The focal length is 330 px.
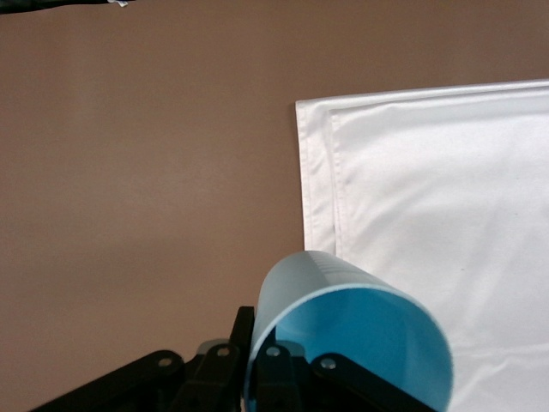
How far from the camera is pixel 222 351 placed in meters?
0.118

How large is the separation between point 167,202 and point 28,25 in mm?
303

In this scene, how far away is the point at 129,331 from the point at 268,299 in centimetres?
40.1

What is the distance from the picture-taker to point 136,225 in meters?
0.462

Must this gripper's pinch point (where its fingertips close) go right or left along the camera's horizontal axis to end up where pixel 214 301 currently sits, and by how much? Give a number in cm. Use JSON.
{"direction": "left", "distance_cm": 7.9}

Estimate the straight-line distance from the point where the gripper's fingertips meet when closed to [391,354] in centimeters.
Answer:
7.1

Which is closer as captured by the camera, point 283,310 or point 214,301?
point 283,310

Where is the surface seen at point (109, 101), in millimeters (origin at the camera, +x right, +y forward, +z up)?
(-229, 451, 147)

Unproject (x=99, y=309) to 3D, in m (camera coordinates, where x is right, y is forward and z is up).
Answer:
(-0.254, 0.472, -0.143)

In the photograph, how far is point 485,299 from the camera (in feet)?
1.493

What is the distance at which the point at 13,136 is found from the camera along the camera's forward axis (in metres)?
0.457

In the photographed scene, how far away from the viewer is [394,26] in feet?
1.420

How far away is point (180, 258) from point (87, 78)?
27.7 cm

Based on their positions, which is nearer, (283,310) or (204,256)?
(283,310)

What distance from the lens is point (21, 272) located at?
47.1 centimetres

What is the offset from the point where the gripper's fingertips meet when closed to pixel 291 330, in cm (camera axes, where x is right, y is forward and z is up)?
(1.9, 4.0, -1.2)

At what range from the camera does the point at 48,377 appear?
48.1cm

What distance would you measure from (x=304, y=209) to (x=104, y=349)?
35.2cm

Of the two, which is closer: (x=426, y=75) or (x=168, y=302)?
(x=426, y=75)

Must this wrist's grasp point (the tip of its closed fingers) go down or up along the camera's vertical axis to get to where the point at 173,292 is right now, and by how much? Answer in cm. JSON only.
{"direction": "down", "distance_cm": 5.4}

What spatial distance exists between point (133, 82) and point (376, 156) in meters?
0.342

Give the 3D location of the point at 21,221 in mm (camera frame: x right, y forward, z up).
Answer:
(-361, 466, -17)

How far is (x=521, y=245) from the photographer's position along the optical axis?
0.448 metres

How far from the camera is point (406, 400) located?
9.3 cm

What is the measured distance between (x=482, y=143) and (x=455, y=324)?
0.820 feet
